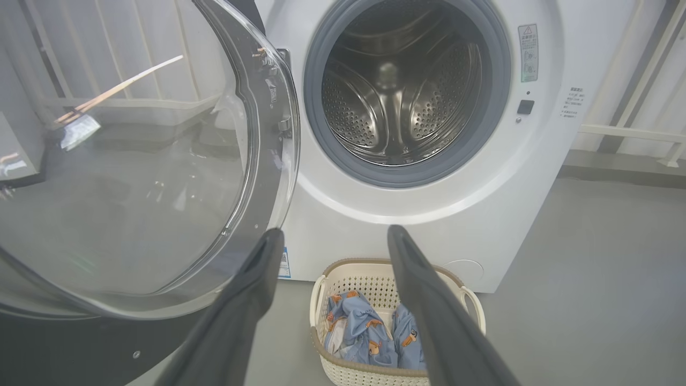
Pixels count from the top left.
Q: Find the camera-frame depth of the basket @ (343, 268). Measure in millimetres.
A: about 557 millimetres
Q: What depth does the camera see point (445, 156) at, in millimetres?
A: about 484 millimetres
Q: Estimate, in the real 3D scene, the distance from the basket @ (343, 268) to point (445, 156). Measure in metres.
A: about 0.301 metres
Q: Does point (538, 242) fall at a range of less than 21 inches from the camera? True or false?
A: false
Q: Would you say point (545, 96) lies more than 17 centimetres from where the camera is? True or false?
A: true
